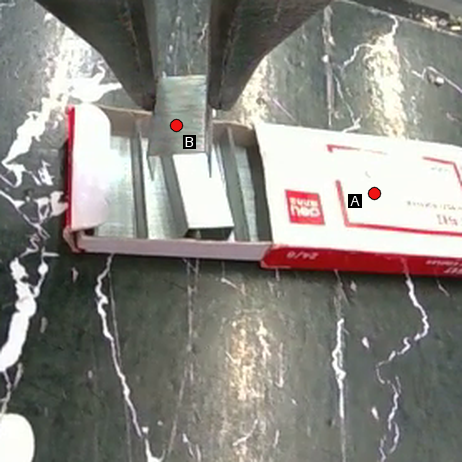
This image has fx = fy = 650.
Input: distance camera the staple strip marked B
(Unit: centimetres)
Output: approximately 14.8 centimetres
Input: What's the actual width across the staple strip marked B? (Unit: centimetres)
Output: approximately 1.2 centimetres
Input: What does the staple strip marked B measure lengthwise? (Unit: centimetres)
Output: approximately 1.8 centimetres
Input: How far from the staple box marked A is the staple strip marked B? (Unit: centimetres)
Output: approximately 6.2 centimetres
